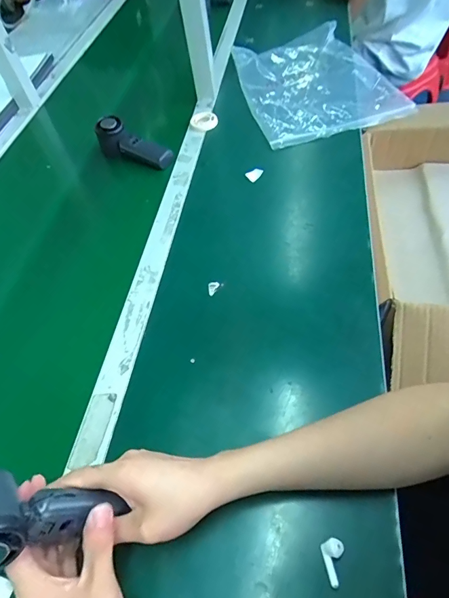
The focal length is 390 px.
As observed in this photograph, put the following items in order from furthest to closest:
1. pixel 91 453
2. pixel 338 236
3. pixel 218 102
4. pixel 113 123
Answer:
pixel 218 102 → pixel 113 123 → pixel 338 236 → pixel 91 453

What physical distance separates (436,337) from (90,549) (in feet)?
1.450

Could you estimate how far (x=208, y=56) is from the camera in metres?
0.771

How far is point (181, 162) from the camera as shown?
0.732 meters

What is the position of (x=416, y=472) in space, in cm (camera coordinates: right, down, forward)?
(17.1, 15.6, 35.3)

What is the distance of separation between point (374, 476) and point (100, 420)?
0.974 feet

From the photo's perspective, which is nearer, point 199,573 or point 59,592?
point 59,592

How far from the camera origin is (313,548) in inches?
14.32

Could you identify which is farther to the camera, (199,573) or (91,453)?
(91,453)

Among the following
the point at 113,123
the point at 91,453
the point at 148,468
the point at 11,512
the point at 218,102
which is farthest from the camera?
the point at 218,102

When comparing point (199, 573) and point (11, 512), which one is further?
point (199, 573)

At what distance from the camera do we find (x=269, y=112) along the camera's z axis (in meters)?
0.780

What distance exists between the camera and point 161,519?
328mm

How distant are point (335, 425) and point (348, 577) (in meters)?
0.129

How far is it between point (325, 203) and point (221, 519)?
46.9 cm

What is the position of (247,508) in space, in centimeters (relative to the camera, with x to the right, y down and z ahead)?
(2.3, 20.4, 38.4)

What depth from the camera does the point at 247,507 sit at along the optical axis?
1.262 ft

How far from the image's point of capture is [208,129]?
0.790 meters

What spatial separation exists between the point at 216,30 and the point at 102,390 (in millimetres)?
1148

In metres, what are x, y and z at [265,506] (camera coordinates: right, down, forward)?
(0.040, 0.202, 0.384)

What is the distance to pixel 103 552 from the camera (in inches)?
12.14

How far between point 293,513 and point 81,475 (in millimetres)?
201

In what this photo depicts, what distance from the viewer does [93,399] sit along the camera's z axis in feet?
1.556
